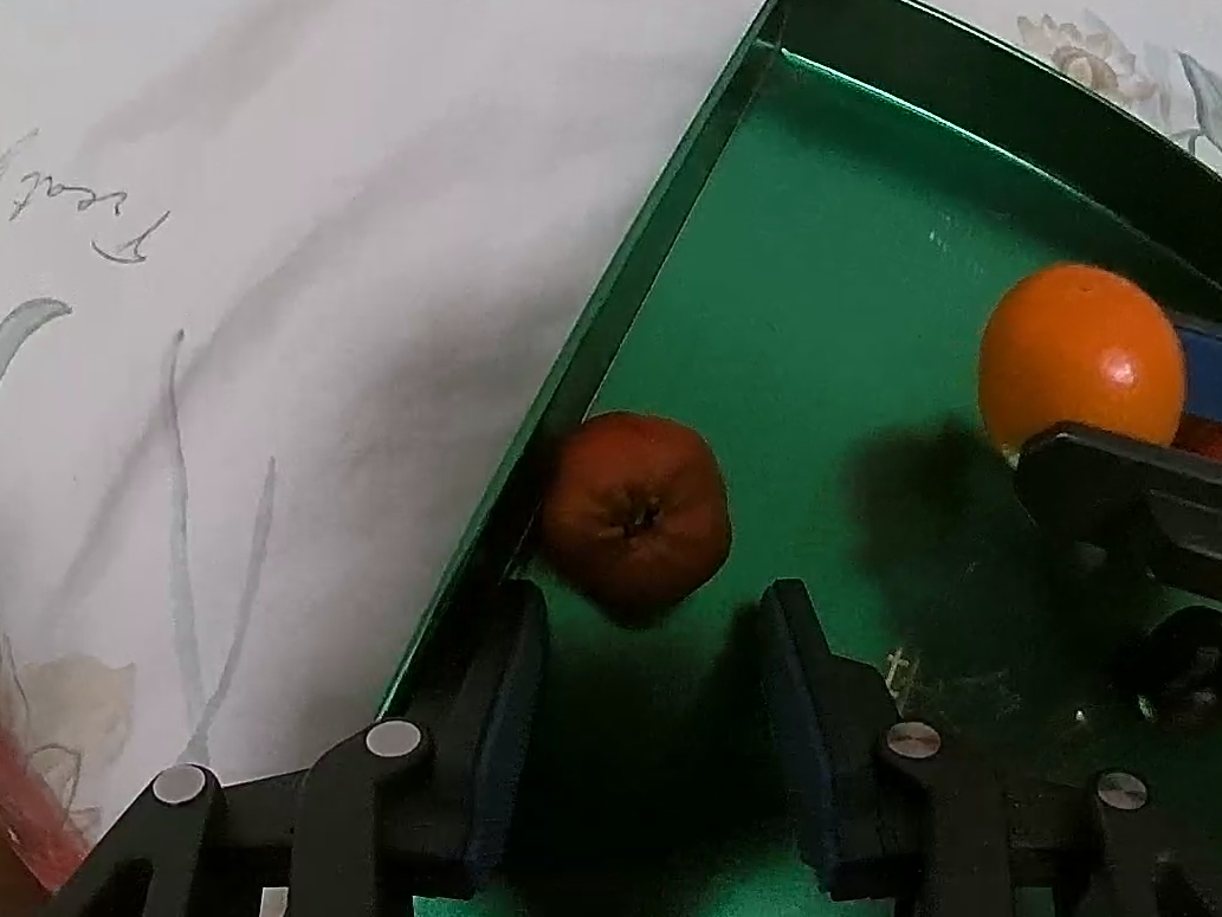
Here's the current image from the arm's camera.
- How far should the jaws open to grab the red fruit located at <635, 521>?
- 2.8 cm
- Give me the depth of the red fruit located at <635, 521>.
- 10.6 cm
